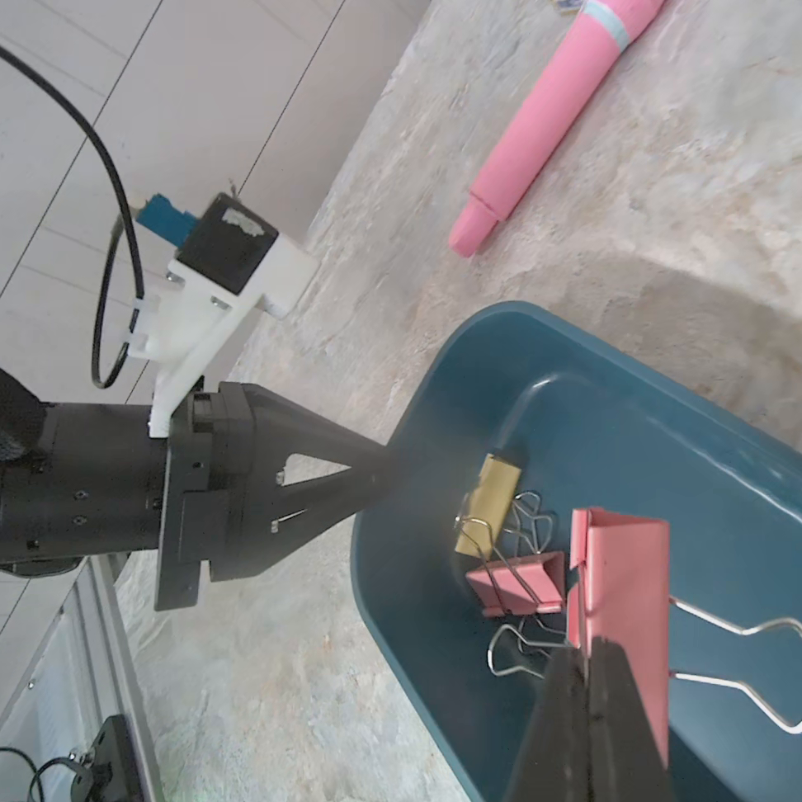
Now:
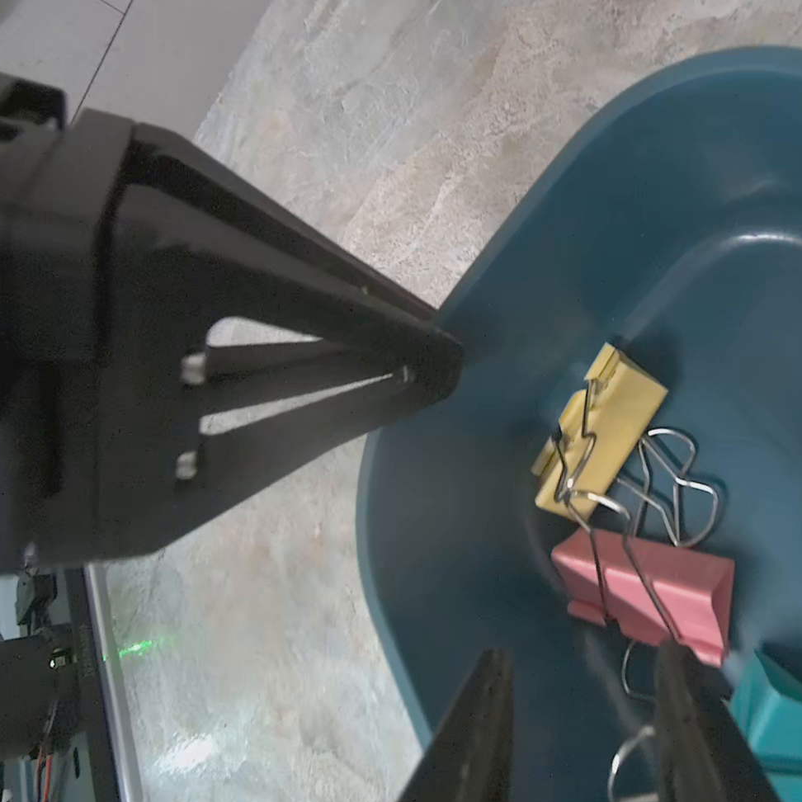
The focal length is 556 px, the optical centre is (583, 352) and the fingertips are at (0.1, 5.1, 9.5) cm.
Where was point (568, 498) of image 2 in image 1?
[474, 544]
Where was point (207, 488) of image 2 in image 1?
[283, 535]
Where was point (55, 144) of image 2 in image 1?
[222, 397]
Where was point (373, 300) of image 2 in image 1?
[352, 444]
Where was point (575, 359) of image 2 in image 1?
[473, 466]
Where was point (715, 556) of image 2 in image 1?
[553, 551]
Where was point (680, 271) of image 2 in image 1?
[520, 403]
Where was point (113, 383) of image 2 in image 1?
[253, 480]
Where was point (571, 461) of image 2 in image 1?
[472, 521]
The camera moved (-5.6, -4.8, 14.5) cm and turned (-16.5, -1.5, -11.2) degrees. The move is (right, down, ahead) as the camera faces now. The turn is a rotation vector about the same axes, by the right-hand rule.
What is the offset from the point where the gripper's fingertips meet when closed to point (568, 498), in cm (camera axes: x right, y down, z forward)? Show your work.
Same point in image 1: (474, 544)
Lens distortion: small, but non-square pixels can throw off triangulation
Estimated depth ≈ 17.6 cm
Right of the camera ≈ -0.5 cm
Down from the camera ≈ 4.3 cm
From the fingertips = (right, down, depth) − fingertips = (-0.5, 4.3, 17.6) − (0.1, 5.1, 9.5) = (-0.6, -0.8, 8.1) cm
Between the fingers? no
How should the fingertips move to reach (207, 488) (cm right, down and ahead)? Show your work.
Same point in image 1: (283, 535)
Lens distortion: small, but non-square pixels can throw off triangulation
Estimated depth ≈ 11.7 cm
Right of the camera ≈ -7.9 cm
Down from the camera ≈ 2.6 cm
From the fingertips = (right, down, depth) − fingertips = (-7.9, 2.6, 11.7) − (0.1, 5.1, 9.5) = (-8.0, -2.5, 2.2) cm
Between the fingers? no
